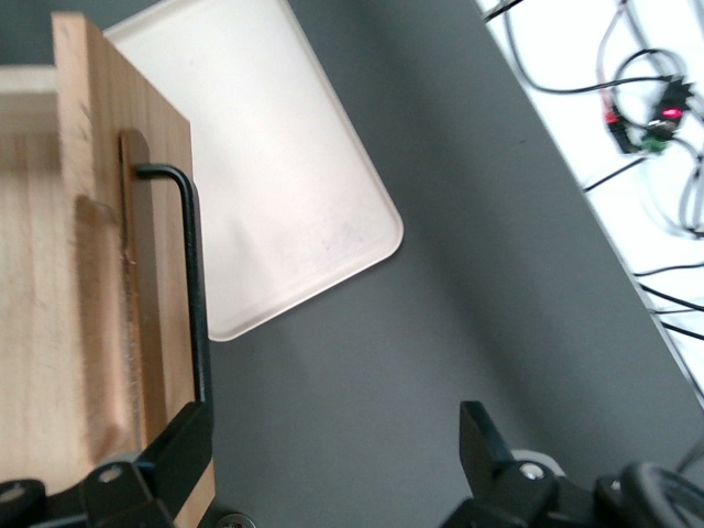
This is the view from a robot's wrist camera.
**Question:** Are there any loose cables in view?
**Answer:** Yes, there are several in the top right and along the right edge.

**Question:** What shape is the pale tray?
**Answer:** It looks rectangular with rounded corners.

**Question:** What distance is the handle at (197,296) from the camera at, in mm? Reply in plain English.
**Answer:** Relative to the camera, the handle at (197,296) sits at a depth of 202 mm.

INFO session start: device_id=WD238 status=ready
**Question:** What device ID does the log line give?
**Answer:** WD238

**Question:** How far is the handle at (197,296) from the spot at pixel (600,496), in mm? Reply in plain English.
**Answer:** The vector from the handle at (197,296) to the spot at pixel (600,496) has a length of 174 mm.

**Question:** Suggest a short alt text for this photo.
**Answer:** Wooden drawer and pale tray on a grey surface

